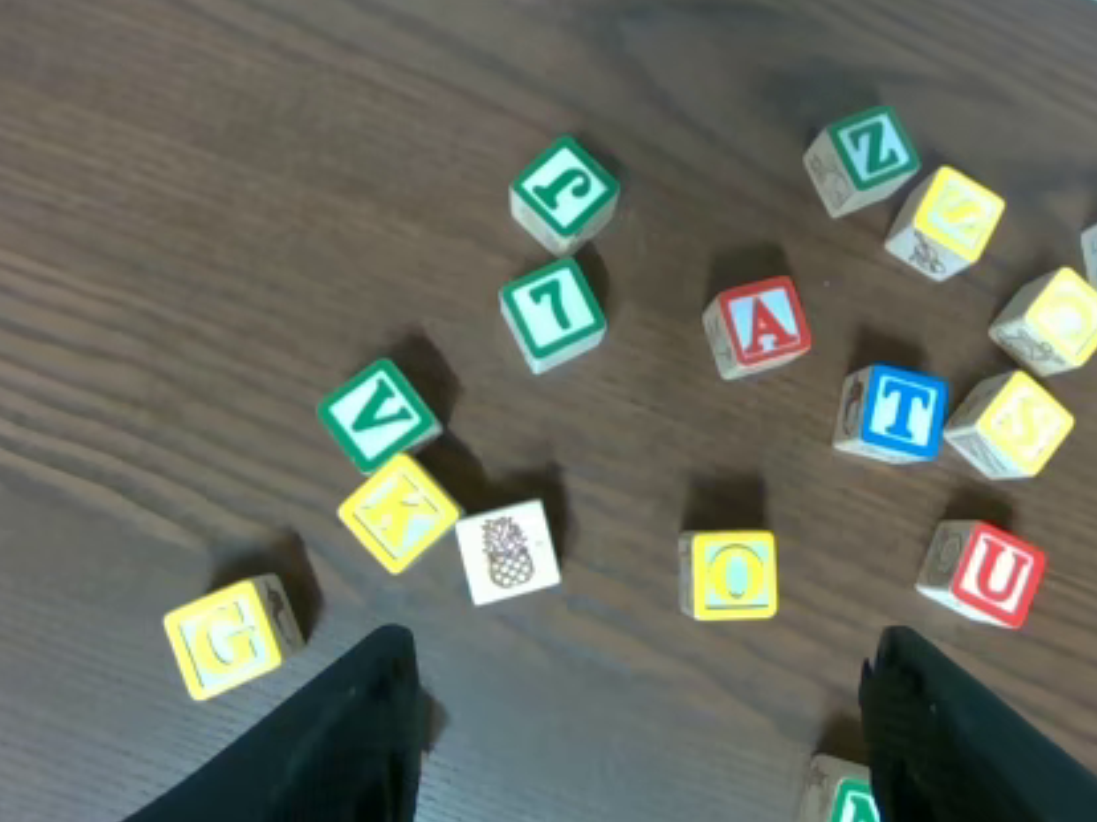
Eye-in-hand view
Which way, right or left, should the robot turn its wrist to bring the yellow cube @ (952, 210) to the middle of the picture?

right

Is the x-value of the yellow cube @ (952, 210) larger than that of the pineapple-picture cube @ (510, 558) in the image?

yes

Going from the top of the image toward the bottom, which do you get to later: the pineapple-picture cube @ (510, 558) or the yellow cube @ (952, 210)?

the pineapple-picture cube

